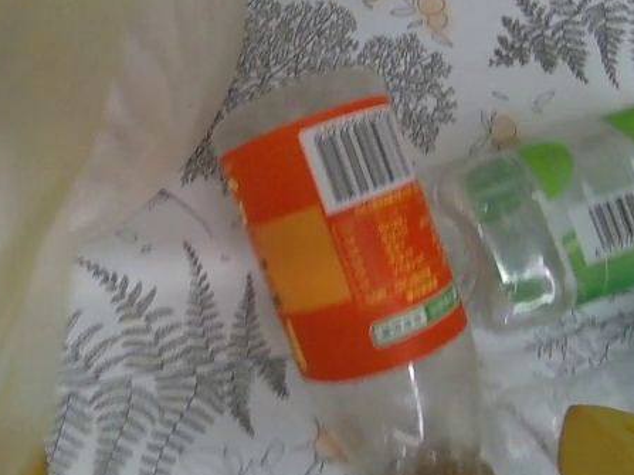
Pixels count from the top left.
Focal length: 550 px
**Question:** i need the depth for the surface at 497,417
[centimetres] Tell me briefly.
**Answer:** Close to 21.6 cm.

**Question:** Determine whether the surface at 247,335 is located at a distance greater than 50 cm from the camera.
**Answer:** no

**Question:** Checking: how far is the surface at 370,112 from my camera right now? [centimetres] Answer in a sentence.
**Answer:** It's about 16.0 cm away.

